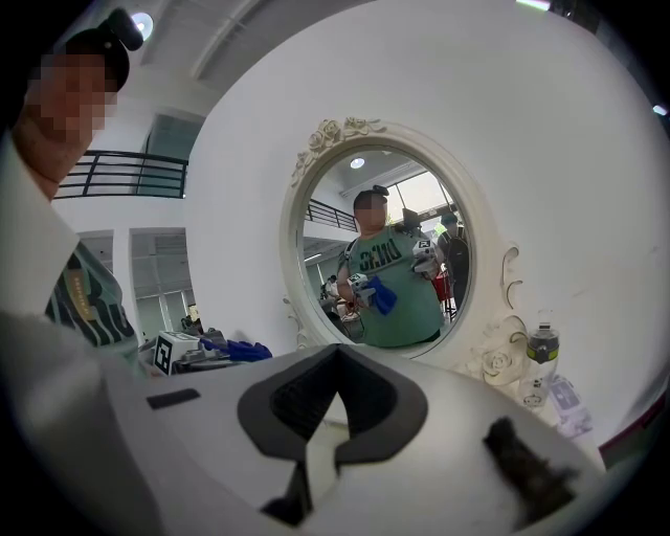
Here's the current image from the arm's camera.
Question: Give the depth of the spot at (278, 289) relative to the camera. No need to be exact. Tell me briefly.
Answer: 51 cm, roughly.

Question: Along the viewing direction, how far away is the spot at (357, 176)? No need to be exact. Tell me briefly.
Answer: 39 cm from the camera.

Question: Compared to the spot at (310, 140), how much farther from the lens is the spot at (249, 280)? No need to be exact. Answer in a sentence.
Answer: The spot at (249, 280) is 25 cm farther back.

